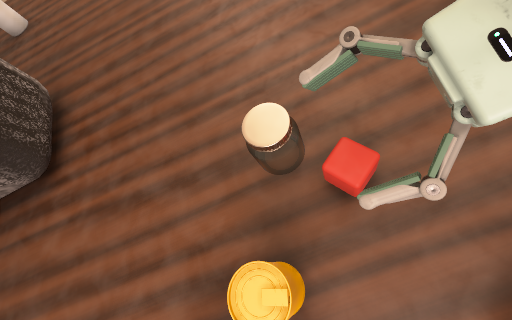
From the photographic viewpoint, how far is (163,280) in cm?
36.4

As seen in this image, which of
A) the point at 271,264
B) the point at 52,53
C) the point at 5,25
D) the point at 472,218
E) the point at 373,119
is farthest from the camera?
the point at 5,25

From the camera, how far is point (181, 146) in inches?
17.38

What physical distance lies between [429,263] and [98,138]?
0.574 metres

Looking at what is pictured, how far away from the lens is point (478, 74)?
0.142 meters

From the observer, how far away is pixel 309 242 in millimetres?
323

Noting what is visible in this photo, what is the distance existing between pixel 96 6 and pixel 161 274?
0.744 m

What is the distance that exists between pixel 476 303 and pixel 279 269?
0.202 m

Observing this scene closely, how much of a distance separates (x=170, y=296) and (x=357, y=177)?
29.2cm

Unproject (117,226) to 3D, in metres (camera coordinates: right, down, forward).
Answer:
(-0.226, 0.109, 0.422)

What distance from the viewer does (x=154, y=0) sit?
632 mm

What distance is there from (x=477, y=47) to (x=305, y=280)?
0.896ft

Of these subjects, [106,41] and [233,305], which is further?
[106,41]

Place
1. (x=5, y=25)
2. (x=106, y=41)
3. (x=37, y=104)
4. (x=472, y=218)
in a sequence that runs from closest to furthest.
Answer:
(x=472, y=218) → (x=37, y=104) → (x=106, y=41) → (x=5, y=25)

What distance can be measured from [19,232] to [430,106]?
28.34 inches

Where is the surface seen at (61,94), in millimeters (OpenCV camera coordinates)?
(-458, -154, 608)

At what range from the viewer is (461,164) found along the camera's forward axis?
304 millimetres

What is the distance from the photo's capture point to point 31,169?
46.8cm

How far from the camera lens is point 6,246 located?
18.98 inches

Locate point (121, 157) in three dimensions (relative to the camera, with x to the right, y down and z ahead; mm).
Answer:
(-248, -5, 475)

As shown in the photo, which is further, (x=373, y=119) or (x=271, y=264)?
(x=373, y=119)

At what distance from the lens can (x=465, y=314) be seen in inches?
10.06

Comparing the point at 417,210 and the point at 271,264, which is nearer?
the point at 271,264
